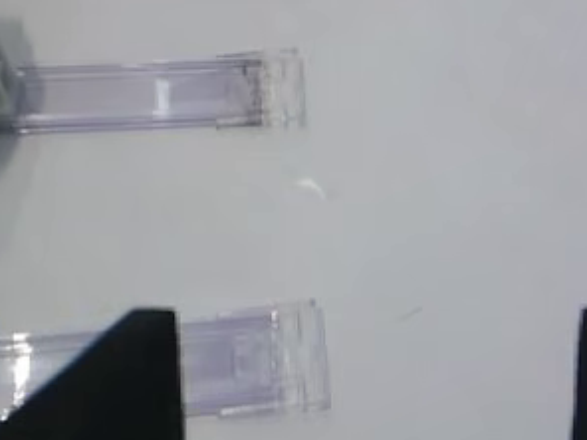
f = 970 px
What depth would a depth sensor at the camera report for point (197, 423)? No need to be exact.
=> 337 mm.
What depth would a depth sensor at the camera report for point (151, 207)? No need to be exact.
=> 386 mm.
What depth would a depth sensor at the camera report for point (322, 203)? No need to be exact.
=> 385 mm.
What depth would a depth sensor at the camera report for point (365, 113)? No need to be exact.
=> 410 mm.
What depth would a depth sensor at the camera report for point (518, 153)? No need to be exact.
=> 398 mm.
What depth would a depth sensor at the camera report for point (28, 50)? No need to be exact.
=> 431 mm.
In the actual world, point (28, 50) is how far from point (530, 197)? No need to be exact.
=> 225 mm.
